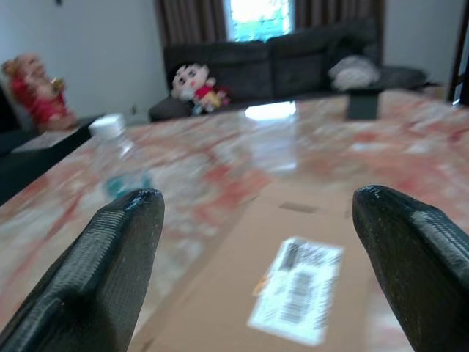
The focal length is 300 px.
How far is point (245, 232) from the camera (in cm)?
31.3
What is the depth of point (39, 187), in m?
0.547
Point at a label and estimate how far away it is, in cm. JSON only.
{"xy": [297, 290], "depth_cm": 23.9}
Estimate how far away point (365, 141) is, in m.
0.525
